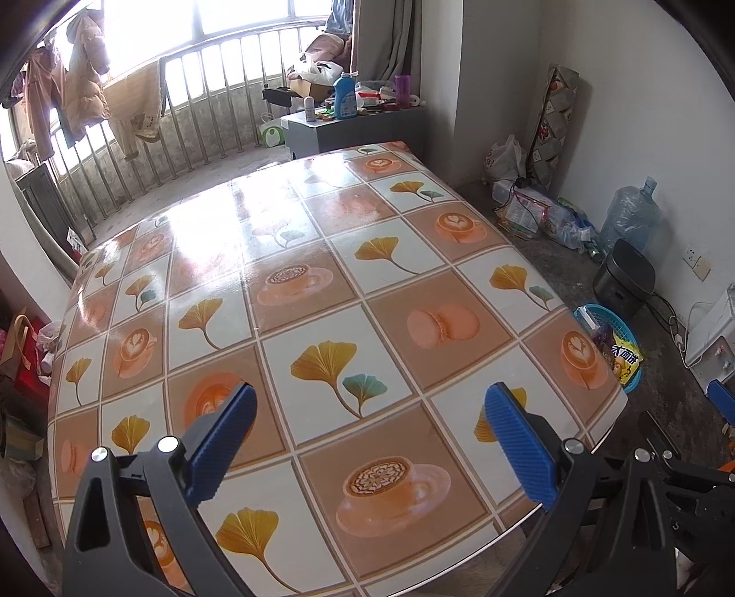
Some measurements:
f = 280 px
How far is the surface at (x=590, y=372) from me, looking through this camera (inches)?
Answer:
around 7.4 inches
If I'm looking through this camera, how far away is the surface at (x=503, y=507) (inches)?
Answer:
around 5.3 inches
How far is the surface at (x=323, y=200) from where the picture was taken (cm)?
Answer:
around 35.7 centimetres
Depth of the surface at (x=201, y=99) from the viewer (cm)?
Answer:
around 138.2 centimetres
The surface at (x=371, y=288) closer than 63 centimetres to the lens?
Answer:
yes
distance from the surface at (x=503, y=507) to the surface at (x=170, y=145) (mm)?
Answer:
around 2499 millimetres
